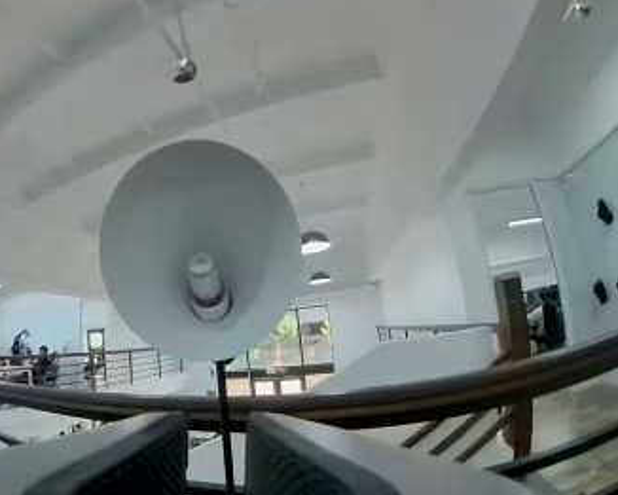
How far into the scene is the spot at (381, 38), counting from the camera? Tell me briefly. Roughly 3.00 meters.
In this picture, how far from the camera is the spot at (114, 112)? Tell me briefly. 2.88 meters or so.
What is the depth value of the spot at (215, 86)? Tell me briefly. It's roughly 3.10 meters from the lens.
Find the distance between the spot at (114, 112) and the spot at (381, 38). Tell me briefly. It comes to 3.26 meters.
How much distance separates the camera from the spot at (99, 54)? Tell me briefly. The depth is 2.12 meters.
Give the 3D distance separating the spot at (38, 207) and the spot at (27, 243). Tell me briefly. My estimate is 0.89 meters.
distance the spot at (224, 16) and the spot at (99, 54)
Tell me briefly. Roughly 1.31 meters in a straight line.
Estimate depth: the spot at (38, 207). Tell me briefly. I'd say 3.71 meters.
